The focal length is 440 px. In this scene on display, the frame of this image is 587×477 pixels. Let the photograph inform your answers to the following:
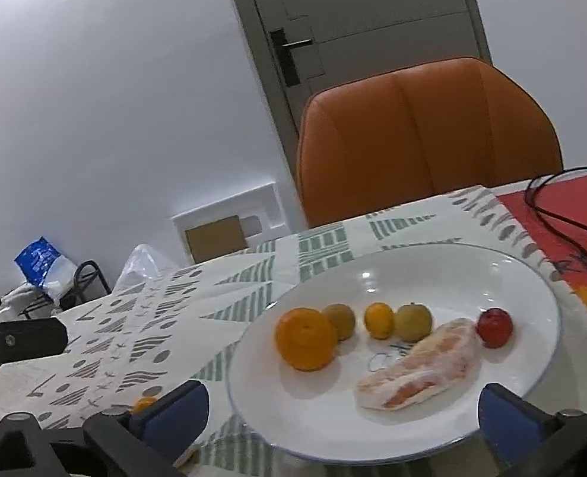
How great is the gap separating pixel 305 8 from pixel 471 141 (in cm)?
106.2

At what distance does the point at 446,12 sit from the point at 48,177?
1803 mm

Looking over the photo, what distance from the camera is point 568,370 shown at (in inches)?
8.12

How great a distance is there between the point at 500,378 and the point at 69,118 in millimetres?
1935

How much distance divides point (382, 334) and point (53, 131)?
1901mm

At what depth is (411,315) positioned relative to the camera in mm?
277

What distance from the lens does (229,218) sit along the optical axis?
5.807ft

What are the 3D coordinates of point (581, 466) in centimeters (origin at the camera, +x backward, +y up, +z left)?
(-6.2, -4.3, -5.4)

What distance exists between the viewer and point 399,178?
76.0 centimetres

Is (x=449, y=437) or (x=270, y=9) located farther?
(x=270, y=9)

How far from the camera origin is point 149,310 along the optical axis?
49.6 cm

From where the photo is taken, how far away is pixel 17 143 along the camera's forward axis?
1.74m

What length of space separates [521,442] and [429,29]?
1697 mm

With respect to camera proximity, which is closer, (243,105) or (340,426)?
(340,426)

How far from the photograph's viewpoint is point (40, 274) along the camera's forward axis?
5.737ft

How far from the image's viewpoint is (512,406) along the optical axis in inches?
3.80

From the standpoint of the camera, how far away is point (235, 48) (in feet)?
5.17

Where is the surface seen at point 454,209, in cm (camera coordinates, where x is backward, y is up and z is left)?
(-47.2, 3.5, -17.9)

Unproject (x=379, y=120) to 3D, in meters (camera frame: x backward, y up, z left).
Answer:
(-0.757, 0.212, -0.148)

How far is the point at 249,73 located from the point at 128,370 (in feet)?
4.72

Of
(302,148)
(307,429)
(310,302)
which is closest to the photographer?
(307,429)

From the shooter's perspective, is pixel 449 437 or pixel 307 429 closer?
pixel 449 437

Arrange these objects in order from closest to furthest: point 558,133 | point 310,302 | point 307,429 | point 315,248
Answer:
point 307,429, point 310,302, point 315,248, point 558,133
